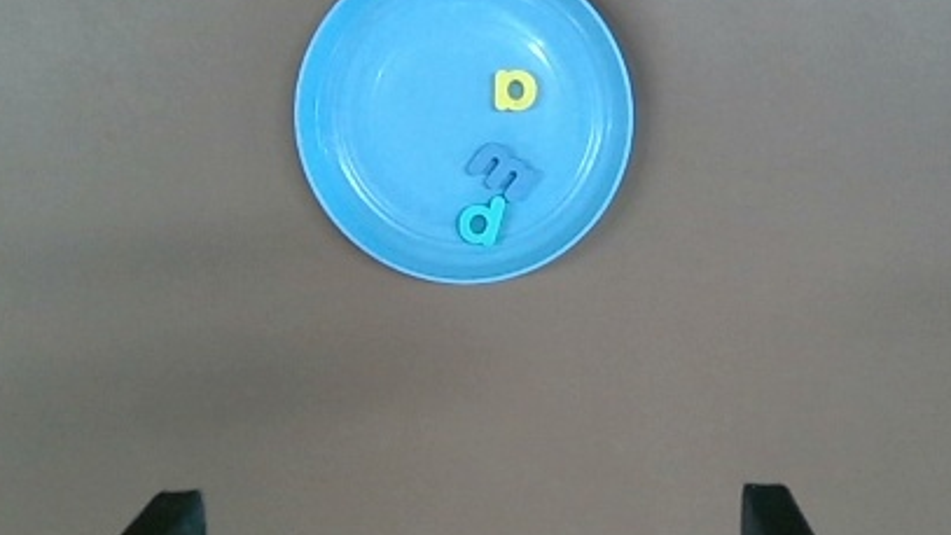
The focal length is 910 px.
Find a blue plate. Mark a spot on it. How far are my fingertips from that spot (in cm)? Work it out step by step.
Where the fingertips would meet: at (478, 504), depth ≈ 16.4 cm
Blue plate: at (459, 188), depth ≈ 55.2 cm
Forward = object depth - fingertip depth = 55.2 - 16.4 = 38.8 cm
Right of the fingertips ≈ -3.6 cm
Down from the fingertips ≈ -4.6 cm
Total distance = √(forward² + right² + down²) = √(38.8² + (-3.6)² + (-4.6)²) = 39.2 cm
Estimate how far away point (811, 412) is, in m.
0.579
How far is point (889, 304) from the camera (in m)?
0.571
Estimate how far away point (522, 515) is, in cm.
58.4
